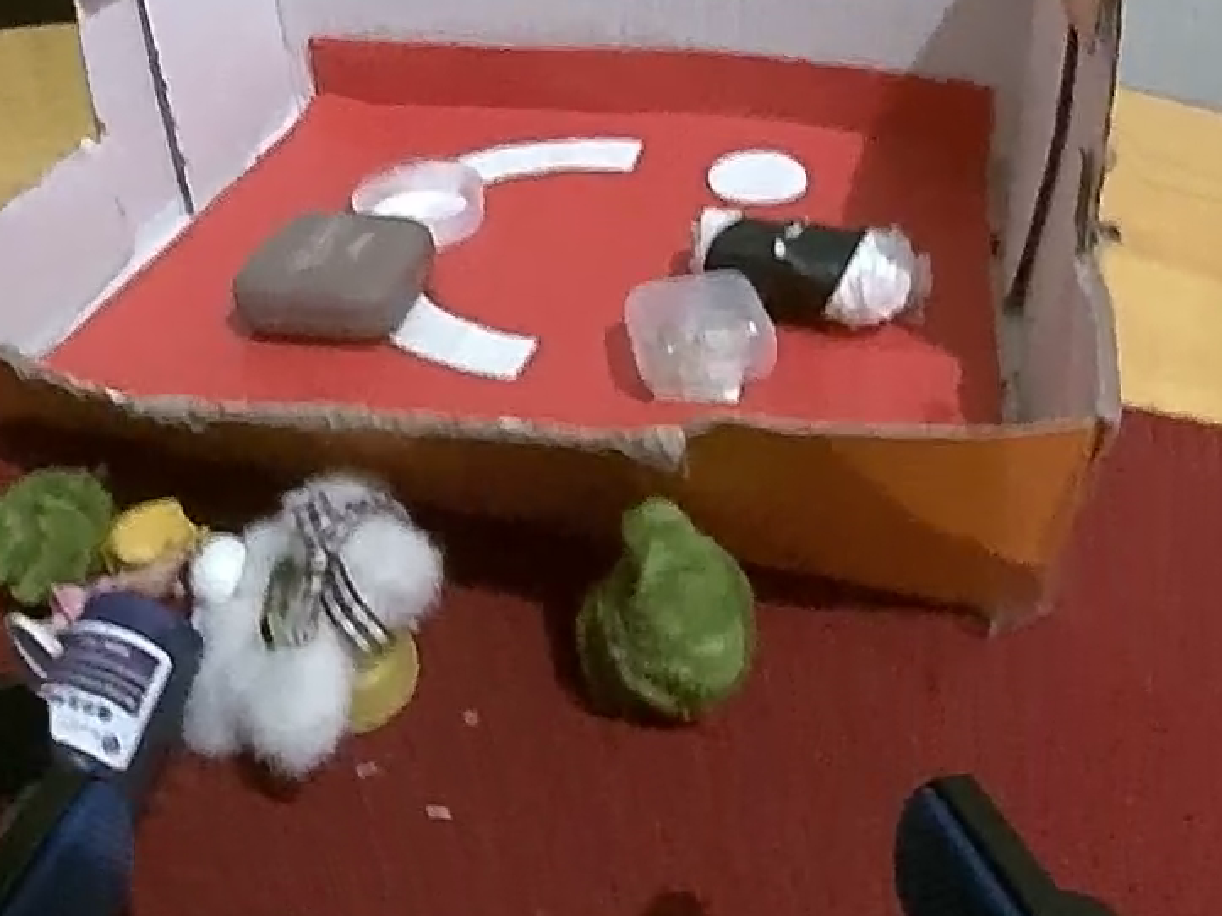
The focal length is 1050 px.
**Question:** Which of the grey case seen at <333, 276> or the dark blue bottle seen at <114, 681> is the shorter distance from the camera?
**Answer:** The dark blue bottle.

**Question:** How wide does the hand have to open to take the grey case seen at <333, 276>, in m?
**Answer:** 0.051 m.

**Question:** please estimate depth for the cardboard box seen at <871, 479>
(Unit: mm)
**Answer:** 167 mm.

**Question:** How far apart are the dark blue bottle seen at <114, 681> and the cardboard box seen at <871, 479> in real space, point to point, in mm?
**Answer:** 137 mm.

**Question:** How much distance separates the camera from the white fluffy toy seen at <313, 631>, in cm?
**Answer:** 17.1 cm.

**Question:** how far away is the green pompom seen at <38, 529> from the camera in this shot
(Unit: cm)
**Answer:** 21.0 cm.

